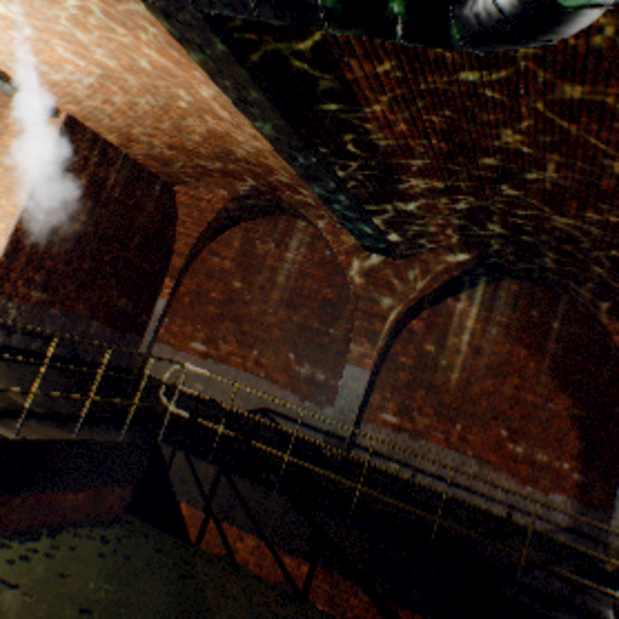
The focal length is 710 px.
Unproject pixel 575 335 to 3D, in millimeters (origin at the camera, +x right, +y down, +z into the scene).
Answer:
(4817, 359, 13118)

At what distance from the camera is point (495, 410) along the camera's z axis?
13346mm

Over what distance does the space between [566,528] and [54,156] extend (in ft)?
34.3

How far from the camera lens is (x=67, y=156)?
37.9 feet

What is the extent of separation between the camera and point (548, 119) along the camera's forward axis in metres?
6.20

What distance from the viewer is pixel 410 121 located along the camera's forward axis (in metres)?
7.22

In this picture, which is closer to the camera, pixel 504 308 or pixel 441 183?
pixel 441 183

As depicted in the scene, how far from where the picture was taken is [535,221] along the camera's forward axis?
9485 mm

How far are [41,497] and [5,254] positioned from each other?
142 inches

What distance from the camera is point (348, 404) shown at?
1397cm

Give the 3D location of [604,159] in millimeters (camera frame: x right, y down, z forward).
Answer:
(2788, -1443, 6536)

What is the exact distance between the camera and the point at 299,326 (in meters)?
14.7

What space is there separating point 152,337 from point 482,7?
1277 cm

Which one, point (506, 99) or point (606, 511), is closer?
point (506, 99)

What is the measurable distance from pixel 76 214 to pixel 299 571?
675 cm

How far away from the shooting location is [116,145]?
12.5 meters

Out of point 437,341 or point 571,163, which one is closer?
point 571,163

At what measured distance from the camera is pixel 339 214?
1100 cm

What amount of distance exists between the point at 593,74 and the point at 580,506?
938 cm

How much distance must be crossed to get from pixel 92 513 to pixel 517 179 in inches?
317

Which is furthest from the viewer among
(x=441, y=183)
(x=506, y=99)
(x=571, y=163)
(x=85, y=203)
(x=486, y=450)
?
(x=486, y=450)

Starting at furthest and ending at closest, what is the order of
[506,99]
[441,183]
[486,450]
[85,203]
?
[486,450] → [85,203] → [441,183] → [506,99]

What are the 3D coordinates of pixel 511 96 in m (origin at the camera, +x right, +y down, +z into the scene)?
(1.79, -1.90, 6.04)
